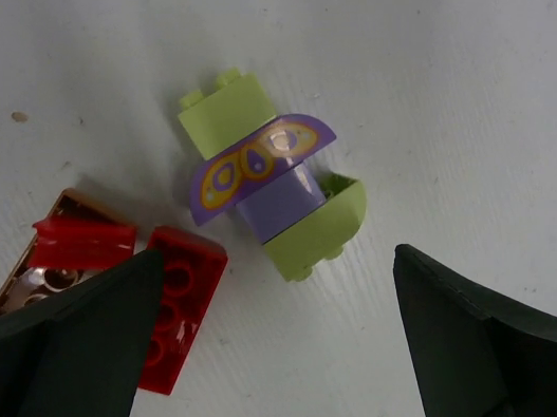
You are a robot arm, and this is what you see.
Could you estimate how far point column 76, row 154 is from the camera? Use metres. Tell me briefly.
0.171 m from the camera.

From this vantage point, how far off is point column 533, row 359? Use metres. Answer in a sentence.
It's 0.062 m away.

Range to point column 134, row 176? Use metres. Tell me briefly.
0.178 m or so.

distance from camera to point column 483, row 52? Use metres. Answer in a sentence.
I'd say 0.200 m.

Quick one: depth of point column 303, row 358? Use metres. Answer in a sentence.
I'd estimate 0.210 m.

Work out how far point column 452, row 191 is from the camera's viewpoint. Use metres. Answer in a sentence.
That's 0.211 m.

